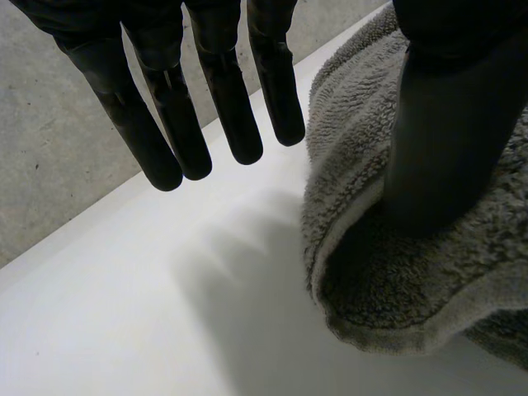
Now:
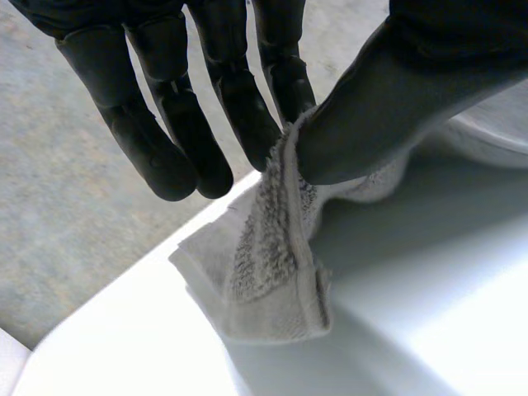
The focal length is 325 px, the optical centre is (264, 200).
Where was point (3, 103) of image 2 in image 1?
out of view
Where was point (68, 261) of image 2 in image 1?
out of view
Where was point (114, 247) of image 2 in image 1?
out of view
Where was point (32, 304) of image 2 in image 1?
out of view
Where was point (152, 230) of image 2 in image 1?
[25, 229]
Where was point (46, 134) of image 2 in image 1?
out of view
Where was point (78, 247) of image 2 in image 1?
out of view
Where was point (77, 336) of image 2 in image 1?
out of view
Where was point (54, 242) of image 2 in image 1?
out of view
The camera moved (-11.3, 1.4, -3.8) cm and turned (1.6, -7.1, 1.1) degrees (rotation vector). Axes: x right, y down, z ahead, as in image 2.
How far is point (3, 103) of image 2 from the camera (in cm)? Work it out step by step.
In image 1: out of view, so can't triangulate
Estimated depth ≈ 49.2 cm
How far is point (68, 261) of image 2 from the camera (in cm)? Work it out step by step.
In image 1: out of view, so can't triangulate
Estimated depth ≈ 56.0 cm
